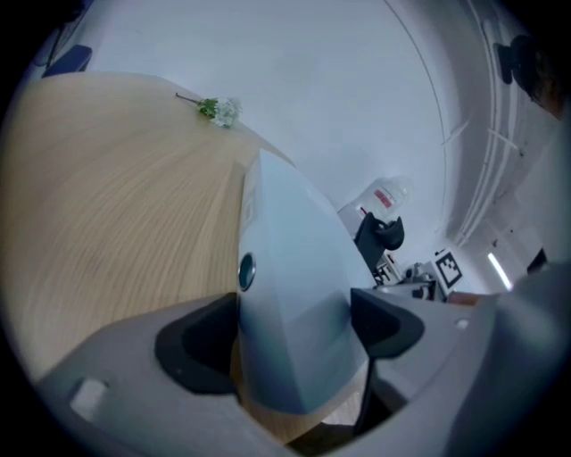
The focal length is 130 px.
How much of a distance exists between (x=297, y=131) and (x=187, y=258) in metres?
0.857

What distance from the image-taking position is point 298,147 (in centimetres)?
77.2

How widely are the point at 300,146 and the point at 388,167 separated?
795 millimetres

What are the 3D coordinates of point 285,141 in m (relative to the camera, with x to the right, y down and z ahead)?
(-0.023, -0.516, 0.734)

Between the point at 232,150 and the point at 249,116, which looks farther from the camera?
the point at 249,116

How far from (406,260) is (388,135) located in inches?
130.60

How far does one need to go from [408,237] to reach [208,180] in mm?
2809

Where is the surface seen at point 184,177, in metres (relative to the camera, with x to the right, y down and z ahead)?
(-0.141, -0.066, 0.147)

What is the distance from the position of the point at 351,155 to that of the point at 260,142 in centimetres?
65.6

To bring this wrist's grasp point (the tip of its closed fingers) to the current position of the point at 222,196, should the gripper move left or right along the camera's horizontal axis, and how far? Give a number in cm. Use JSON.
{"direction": "left", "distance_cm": 10.3}

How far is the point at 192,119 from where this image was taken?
0.857 feet

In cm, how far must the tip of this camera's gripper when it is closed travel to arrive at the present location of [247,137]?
59.3

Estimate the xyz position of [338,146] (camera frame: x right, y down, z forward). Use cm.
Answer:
(32.7, -53.6, 79.6)

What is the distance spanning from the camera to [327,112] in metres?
0.637

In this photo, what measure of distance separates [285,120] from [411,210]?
71.54 inches

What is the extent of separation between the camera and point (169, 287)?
7.3 centimetres

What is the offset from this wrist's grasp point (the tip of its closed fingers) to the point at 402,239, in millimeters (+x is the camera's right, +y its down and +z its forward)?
(703, 28, 589)

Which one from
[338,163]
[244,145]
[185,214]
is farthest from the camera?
[338,163]

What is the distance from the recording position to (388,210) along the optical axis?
958mm

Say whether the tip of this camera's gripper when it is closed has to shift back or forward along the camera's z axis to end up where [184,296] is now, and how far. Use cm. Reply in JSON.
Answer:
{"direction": "back", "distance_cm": 2.8}

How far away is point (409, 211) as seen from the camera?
1404 mm

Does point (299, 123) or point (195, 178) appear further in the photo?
point (299, 123)

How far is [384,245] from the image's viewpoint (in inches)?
26.61

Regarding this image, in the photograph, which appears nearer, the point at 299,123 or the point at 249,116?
the point at 249,116

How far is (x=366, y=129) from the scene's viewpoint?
721mm

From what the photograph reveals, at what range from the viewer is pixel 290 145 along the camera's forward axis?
0.759m

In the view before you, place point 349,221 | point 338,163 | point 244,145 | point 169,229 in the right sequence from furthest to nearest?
point 349,221 > point 338,163 > point 244,145 > point 169,229
